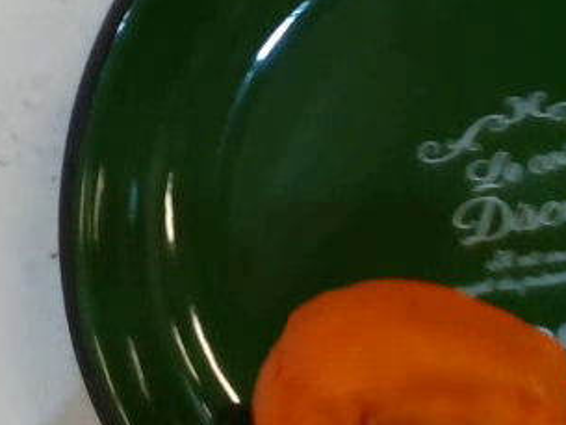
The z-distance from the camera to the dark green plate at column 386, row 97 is 29.5 cm.
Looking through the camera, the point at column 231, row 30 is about 29.5 cm away.
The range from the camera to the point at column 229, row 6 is 29.3 cm.
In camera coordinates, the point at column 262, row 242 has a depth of 29.7 cm.
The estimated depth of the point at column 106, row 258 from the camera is 28.7 cm.
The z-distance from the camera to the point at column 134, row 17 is 28.4 cm.
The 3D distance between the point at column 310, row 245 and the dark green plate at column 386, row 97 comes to 4.3 cm.
